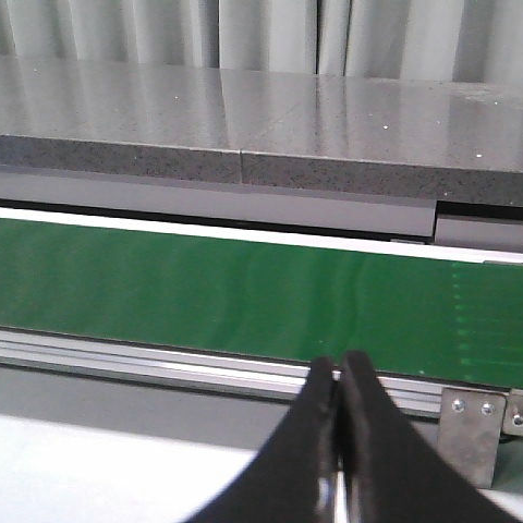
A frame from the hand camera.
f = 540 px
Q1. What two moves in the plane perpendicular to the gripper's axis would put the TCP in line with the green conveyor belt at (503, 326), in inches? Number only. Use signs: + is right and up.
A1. [4.1, -3.8]

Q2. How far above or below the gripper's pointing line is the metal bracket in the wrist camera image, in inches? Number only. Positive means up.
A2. -4.6

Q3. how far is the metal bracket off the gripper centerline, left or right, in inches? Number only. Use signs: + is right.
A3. 2.8

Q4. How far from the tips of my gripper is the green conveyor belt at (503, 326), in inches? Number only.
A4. 9.9

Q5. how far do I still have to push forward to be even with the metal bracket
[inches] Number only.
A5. 5.8

